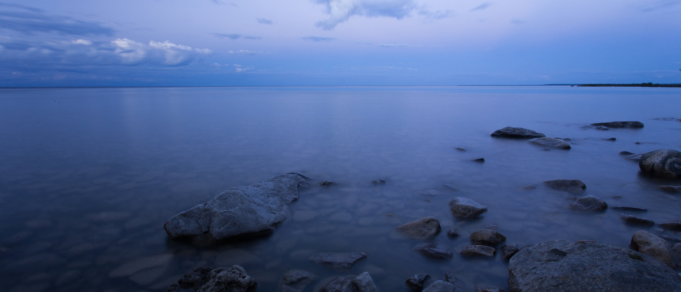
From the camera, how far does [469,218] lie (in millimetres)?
4754

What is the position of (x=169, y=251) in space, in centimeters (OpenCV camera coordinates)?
(-204, 125, 393)

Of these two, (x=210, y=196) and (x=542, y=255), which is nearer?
(x=542, y=255)

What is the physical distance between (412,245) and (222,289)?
2223 mm

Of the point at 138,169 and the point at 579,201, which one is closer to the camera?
the point at 579,201

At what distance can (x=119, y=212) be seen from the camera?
4.95 m

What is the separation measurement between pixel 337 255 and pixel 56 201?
4853 millimetres

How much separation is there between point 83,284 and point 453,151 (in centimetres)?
870

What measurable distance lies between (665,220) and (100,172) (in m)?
9.93

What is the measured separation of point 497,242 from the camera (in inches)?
159

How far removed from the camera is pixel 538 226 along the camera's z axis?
4465mm

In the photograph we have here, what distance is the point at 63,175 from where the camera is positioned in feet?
22.0

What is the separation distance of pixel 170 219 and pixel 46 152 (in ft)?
24.1

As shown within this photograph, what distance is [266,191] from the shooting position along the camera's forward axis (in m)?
5.28

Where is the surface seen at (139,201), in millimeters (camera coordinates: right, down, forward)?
(-3297, 907, 5414)

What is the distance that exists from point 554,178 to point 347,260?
522 cm

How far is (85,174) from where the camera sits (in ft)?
22.3

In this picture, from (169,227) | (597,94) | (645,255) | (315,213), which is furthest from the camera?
(597,94)

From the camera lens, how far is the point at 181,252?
390 centimetres

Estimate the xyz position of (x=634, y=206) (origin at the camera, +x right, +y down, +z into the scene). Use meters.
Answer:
(4.59, 0.94, 5.16)

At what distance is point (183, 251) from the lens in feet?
12.9

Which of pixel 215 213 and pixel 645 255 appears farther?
pixel 215 213

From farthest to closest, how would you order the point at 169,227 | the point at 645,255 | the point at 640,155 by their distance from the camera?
1. the point at 640,155
2. the point at 169,227
3. the point at 645,255
